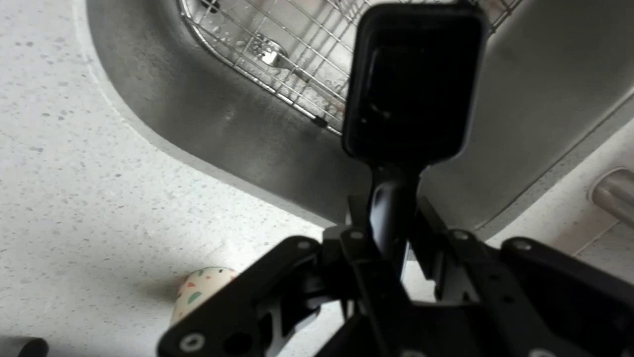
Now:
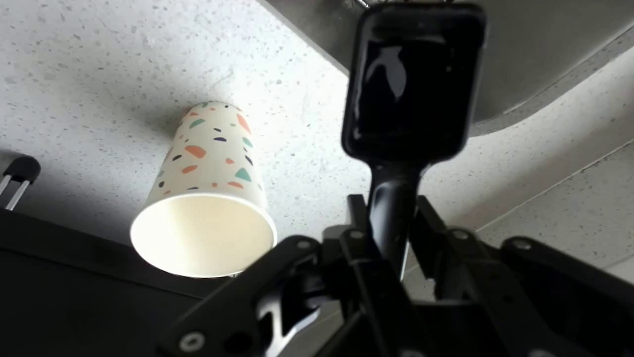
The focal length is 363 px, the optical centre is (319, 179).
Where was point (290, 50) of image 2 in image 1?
[273, 219]
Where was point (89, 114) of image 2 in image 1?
[96, 295]
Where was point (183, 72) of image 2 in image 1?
[179, 250]
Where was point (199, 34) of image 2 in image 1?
[193, 221]
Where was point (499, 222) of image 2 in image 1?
hidden
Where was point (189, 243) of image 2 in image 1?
out of view
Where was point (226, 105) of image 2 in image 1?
[220, 268]
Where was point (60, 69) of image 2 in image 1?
[70, 265]
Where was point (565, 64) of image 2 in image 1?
[520, 185]
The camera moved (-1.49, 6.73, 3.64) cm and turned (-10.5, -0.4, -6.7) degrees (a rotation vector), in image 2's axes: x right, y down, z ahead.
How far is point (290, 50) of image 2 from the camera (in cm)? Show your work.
In image 1: (273, 219)
Lens distortion: small
Corrected for the turn = (273, 219) rotated by (10.5, 0.4, 6.7) degrees = (275, 147)
Shift in y = 147 - 50 = 97 px
Pixels from centre = 147 - 179 = -32 px
Depth = (focal length · move down - pixels from centre · move ahead) / shift = (363 · 6.73 - (-32) · 3.64) / 97 = (2442.99 - (-116.48)) / 97 = 2559.47 / 97 = 26.4 cm
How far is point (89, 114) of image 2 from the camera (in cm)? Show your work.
In image 1: (96, 295)
Lens distortion: small
Corrected for the turn = (96, 295) rotated by (10.5, 0.4, 6.7) degrees = (99, 200)
Shift in y = 200 - 114 = 86 px
Pixels from centre = 200 - 179 = 21 px
Depth = (focal length · move down - pixels from centre · move ahead) / shift = (363 · 6.73 - 21 · 3.64) / 86 = (2442.99 - 76.44) / 86 = 2366.55 / 86 = 27.5 cm
